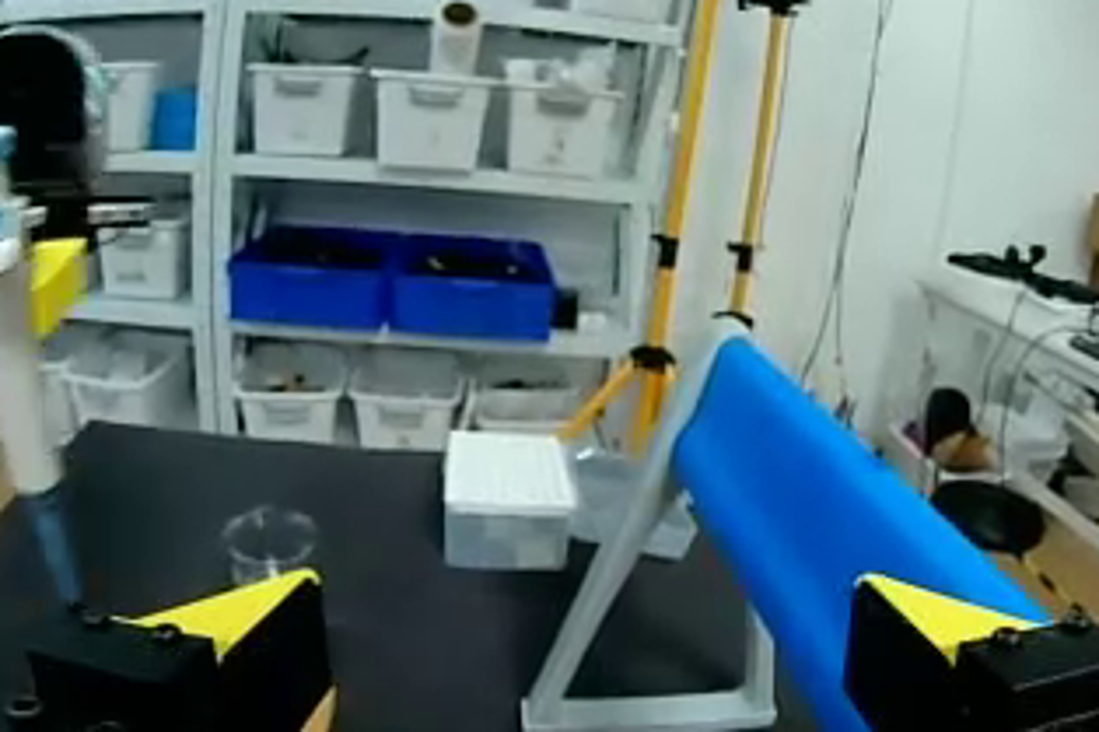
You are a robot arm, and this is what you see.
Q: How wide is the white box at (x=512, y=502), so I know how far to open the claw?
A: Somewhere near 10.2 cm.
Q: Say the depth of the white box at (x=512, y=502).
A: Around 56.9 cm.
